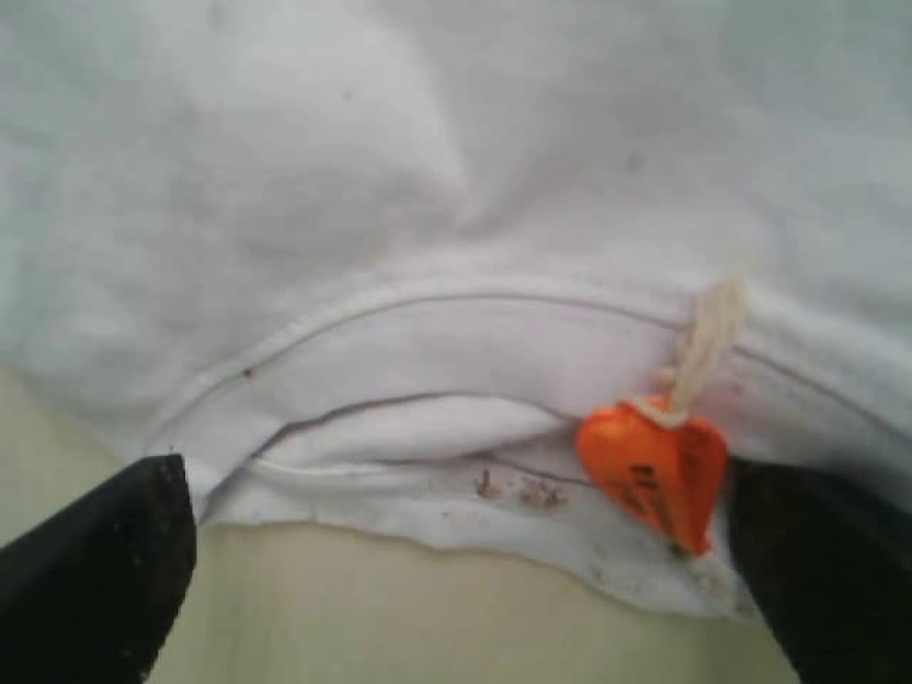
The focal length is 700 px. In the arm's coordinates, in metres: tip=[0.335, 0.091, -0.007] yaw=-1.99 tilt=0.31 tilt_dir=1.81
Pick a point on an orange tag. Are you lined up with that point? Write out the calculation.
Orange tag: pixel (663, 473)
Where the gripper would land: (478, 449)
Gap right in the picture ≈ 0.032 m
Gap up in the picture ≈ 0.011 m, after correcting for the viewing angle (in raw pixels, the point is below the landing spot)
Picture right, in the arm's axes = (cos(yaw), sin(yaw)) = (cos(-1.99), sin(-1.99)) = (-0.407, -0.913)
Picture up, in the arm's axes = (-sin(yaw), cos(yaw)) = (0.913, -0.407)
Move = gap right · picture right + gap up · picture up = 0.032 · (-0.407, -0.913) + 0.011 · (0.913, -0.407) = (-0.003, -0.034) m
Target = tip + move = (0.335, 0.091) + (-0.003, -0.034) = (0.332, 0.057) m
Length of the move = √((-0.003)² + (-0.034)²) = 0.034 m
Lined up (within 0.02 m)? 0.034 ≥ 0.02, so no
